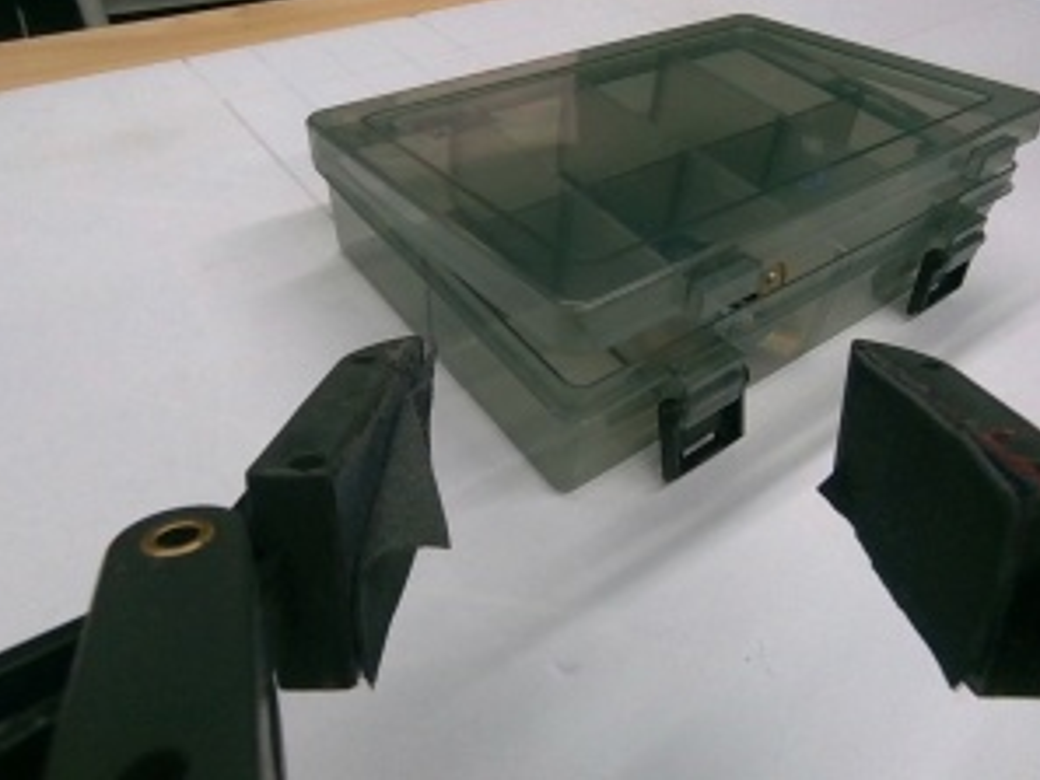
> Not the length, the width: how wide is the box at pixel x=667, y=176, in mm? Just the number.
204
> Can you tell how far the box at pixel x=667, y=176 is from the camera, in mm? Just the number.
245
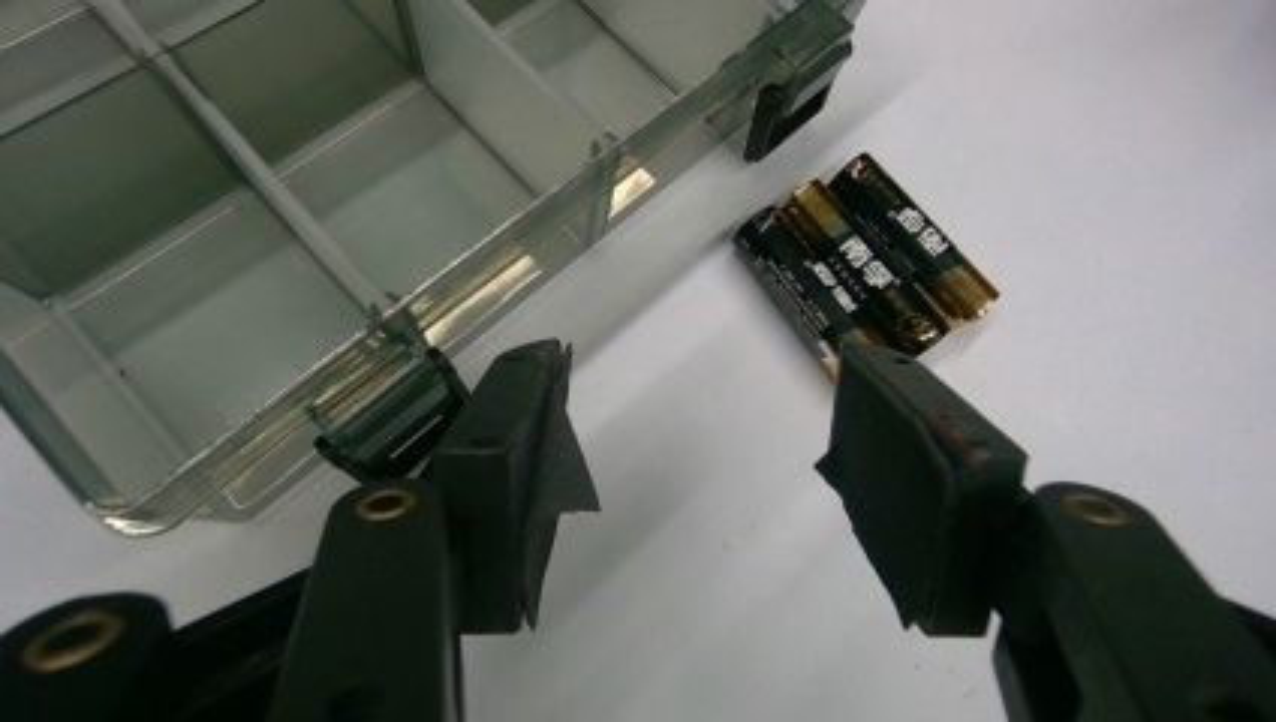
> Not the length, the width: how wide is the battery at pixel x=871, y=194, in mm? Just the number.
11
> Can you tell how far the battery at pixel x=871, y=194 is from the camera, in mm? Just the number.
159
